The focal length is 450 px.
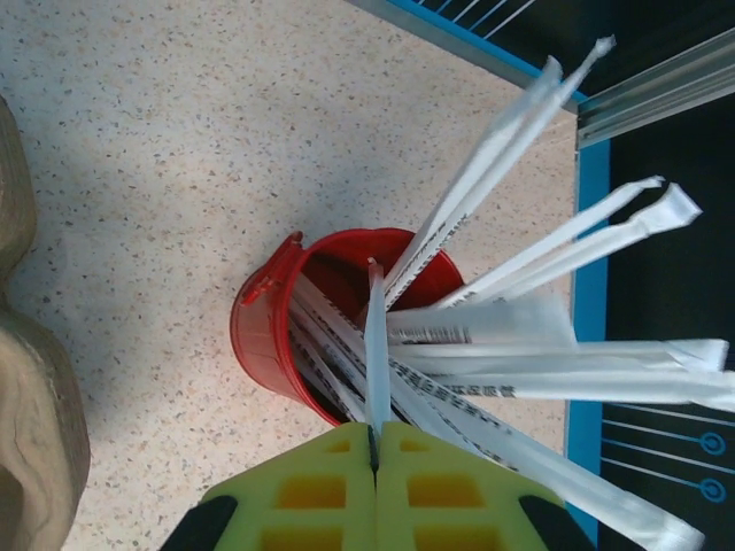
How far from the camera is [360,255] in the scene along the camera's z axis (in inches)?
8.82

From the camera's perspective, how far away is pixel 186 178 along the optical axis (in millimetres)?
272

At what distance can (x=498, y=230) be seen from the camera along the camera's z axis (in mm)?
393

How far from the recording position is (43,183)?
0.24 metres

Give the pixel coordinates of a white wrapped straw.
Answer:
[376,344]

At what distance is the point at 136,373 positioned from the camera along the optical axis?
251mm

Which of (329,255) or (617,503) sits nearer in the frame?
(617,503)

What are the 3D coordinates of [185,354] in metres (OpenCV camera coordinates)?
(-0.108, 0.044, 0.264)

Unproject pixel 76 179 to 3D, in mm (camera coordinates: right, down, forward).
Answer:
(-161, -55, 244)

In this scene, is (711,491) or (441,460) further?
(711,491)

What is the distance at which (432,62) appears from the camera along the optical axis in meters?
0.37

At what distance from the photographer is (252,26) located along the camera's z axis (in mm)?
300

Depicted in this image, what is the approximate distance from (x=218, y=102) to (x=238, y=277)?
11.2cm

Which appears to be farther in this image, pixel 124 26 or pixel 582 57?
pixel 582 57

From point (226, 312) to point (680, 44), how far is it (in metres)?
0.45

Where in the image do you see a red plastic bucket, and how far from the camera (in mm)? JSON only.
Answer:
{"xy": [270, 333], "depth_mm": 196}

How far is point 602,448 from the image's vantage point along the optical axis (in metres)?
0.45

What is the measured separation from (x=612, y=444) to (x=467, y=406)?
1.098ft

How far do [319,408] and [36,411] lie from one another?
0.10 meters
